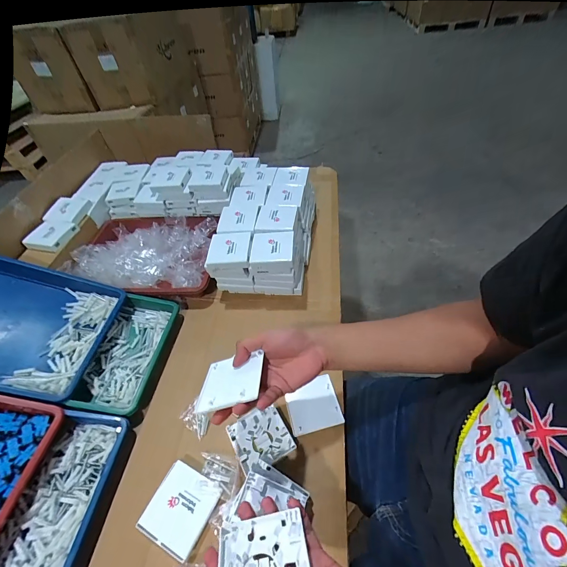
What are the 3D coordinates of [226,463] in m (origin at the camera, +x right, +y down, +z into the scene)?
(-0.088, 0.278, 0.460)

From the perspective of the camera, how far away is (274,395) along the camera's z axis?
1.197 feet

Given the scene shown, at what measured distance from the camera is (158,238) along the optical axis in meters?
0.774

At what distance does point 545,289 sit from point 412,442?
24.2 cm

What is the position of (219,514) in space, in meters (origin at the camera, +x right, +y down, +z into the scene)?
(-0.089, 0.319, 0.412)

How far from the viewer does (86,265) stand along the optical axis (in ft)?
2.301

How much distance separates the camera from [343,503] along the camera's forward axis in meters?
0.421

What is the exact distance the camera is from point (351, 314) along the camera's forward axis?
4.842 ft

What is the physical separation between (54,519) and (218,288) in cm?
45.2

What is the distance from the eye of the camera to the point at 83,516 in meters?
0.424

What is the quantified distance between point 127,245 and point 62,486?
51.7 cm

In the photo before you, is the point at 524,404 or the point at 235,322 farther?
the point at 235,322

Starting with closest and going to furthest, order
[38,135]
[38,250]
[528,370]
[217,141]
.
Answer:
[528,370]
[38,250]
[38,135]
[217,141]

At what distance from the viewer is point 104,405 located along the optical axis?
0.525 meters

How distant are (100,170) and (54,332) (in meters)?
0.583

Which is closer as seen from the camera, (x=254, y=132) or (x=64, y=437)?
(x=64, y=437)

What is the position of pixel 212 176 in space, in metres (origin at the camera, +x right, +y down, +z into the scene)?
(-0.181, -0.272, 0.756)

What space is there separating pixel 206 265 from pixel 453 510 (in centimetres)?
51.9

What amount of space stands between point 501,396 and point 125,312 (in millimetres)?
667

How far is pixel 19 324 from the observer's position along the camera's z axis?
570 mm

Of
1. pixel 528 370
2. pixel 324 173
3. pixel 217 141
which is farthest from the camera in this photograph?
pixel 217 141

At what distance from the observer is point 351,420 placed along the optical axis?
1.625 ft

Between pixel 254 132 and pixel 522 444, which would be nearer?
pixel 522 444
